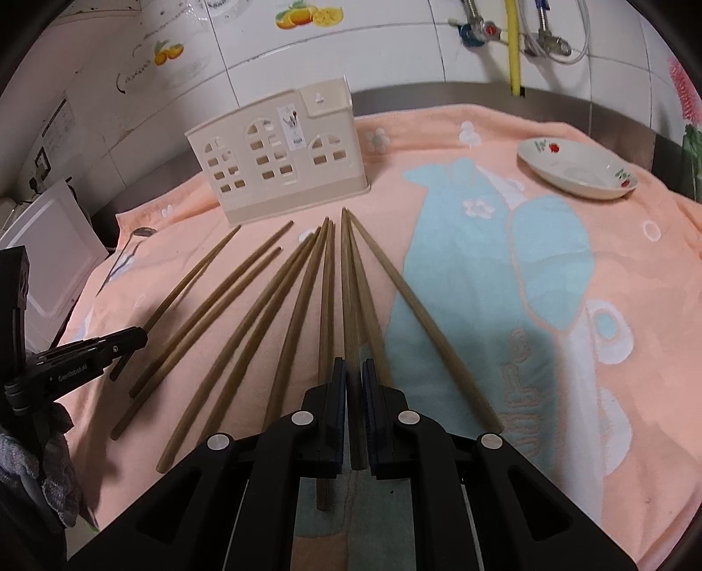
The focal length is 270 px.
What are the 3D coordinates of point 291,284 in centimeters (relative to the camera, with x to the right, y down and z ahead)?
(-4.7, -1.1, 21.3)

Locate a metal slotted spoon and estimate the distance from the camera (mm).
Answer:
(141, 233), 370 mm

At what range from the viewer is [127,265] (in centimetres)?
34.8

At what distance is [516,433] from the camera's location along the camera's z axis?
0.332ft

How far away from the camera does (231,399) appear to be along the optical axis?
0.150m

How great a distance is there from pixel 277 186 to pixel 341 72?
0.223 meters

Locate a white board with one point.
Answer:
(48,246)

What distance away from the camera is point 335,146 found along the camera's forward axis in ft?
0.853

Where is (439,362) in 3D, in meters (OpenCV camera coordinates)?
(0.049, 0.035, 0.141)

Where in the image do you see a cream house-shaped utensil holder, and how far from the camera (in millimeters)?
[281,167], 270 millimeters

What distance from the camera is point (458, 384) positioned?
12.8 cm

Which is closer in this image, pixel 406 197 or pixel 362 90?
pixel 406 197

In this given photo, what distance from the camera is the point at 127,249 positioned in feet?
1.209

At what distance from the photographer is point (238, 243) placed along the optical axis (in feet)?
0.940

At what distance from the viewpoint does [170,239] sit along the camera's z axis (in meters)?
0.362

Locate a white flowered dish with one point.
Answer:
(575,169)

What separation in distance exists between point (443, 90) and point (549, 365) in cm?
39.6

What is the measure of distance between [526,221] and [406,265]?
0.133 m

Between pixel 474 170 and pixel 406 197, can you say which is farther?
pixel 474 170

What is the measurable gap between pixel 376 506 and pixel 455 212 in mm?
245

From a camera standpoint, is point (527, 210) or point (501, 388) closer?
point (501, 388)
